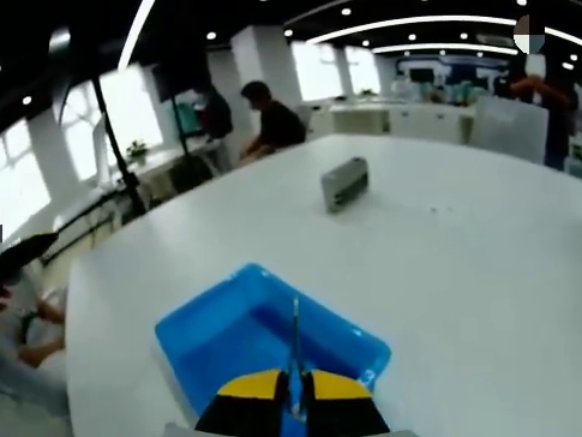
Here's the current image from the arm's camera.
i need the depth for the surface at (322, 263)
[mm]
Estimated at 320 mm.
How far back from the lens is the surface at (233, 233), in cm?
It's about 44.6 cm away.
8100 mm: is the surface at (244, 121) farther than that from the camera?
no
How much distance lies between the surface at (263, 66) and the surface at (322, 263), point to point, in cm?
Looks like 397.0 cm.
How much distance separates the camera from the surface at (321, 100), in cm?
516.8 cm.
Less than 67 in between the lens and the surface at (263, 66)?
no
